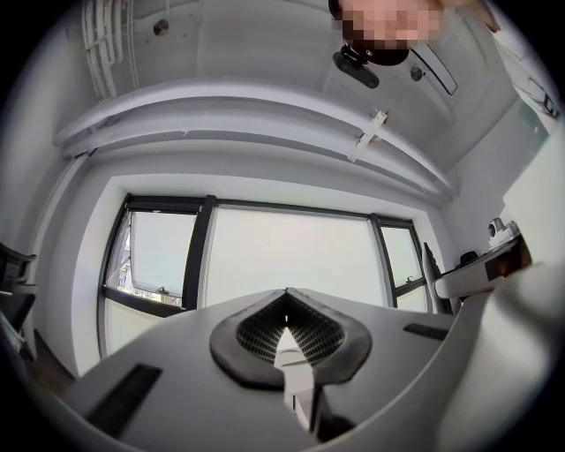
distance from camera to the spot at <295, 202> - 114.4cm
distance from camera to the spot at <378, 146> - 85.8cm
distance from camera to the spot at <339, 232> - 123.8cm
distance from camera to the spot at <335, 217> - 130.1cm
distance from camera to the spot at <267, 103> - 60.4cm
